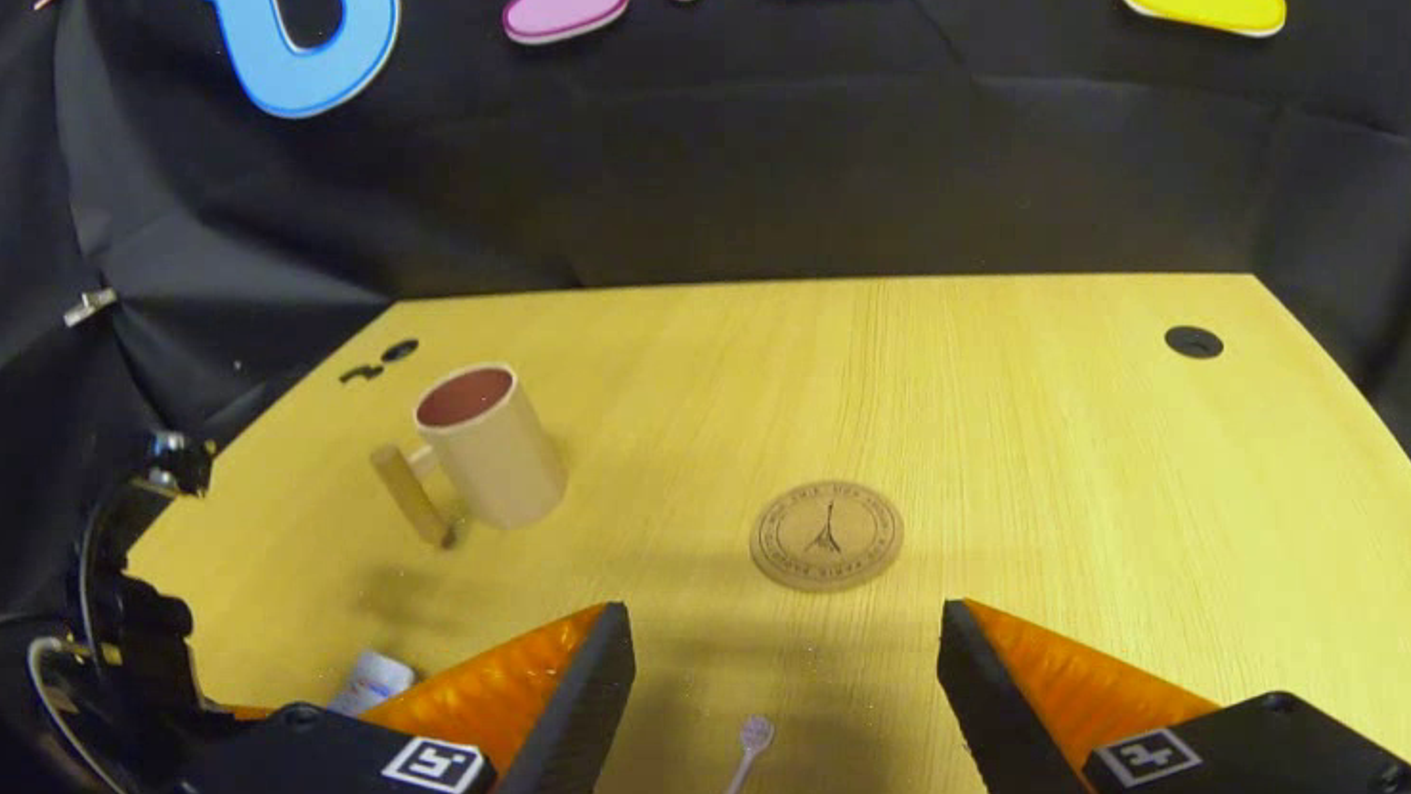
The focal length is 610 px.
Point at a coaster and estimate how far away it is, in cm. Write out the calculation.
Pixel: (826, 534)
Edge pixels: (750, 536), (901, 536)
Apparent span = 901 - 750 = 151 px
True span: about 8.7 cm
Depth = focal length * true span / apparent span = 610 * 8.7 / 151 = 35.1 cm
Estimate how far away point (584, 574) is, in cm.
33.2
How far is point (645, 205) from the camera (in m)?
0.592
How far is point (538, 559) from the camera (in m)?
0.346
